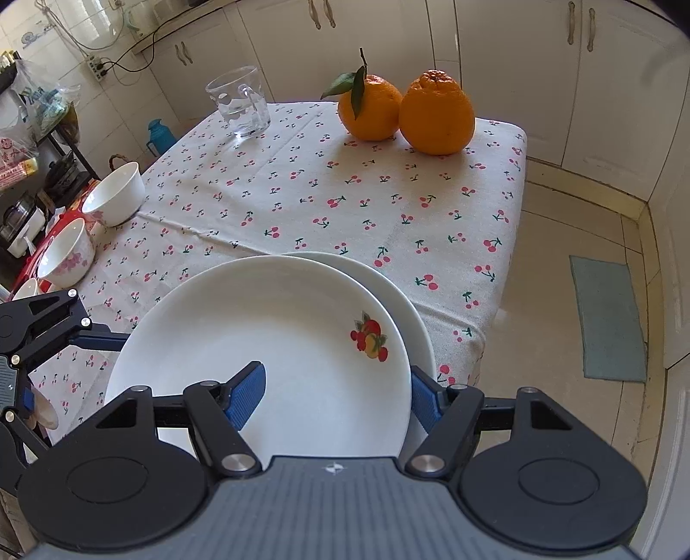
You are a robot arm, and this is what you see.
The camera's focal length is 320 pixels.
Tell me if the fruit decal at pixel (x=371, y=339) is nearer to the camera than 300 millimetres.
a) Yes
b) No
a) Yes
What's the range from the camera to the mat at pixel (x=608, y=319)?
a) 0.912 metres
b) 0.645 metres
b) 0.645 metres
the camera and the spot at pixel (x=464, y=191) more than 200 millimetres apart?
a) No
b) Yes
b) Yes
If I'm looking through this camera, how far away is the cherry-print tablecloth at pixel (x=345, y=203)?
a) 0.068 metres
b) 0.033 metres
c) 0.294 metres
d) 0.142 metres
c) 0.294 metres
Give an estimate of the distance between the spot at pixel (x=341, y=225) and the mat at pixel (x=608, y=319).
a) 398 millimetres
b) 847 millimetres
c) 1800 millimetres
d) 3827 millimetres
b) 847 millimetres
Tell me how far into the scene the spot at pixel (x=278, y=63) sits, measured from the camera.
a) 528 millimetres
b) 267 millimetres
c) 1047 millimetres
c) 1047 millimetres
